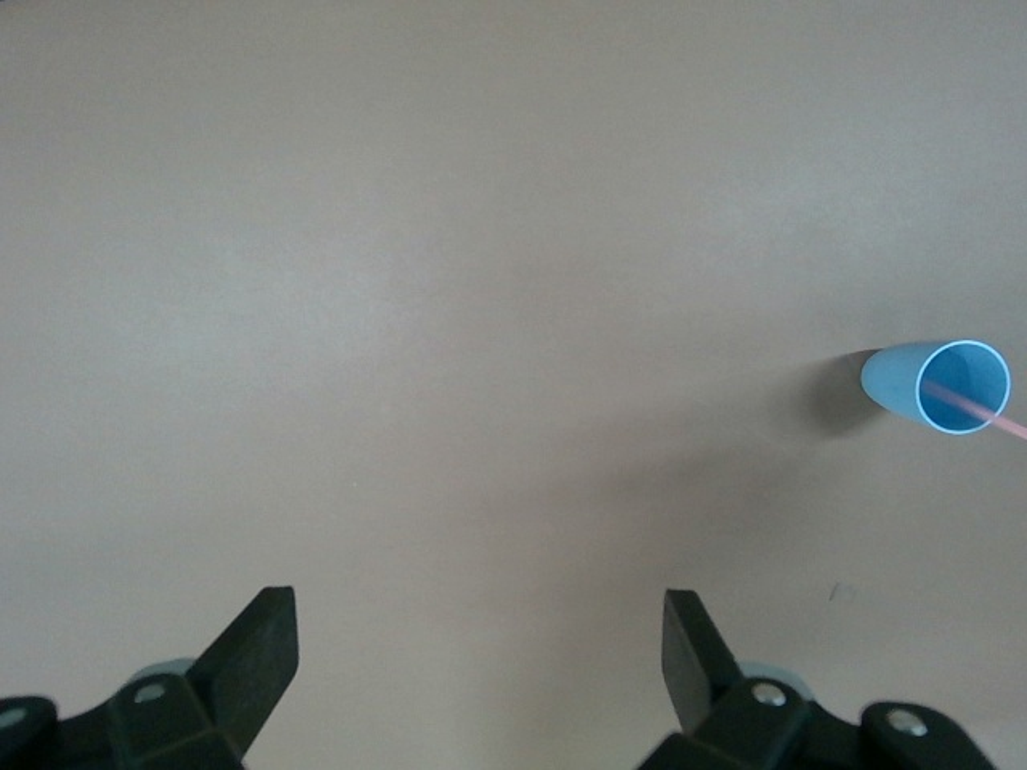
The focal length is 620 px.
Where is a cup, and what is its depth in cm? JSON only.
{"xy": [905, 380], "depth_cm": 53.0}
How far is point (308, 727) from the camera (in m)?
0.643
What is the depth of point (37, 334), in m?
0.592
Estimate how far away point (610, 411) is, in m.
0.611
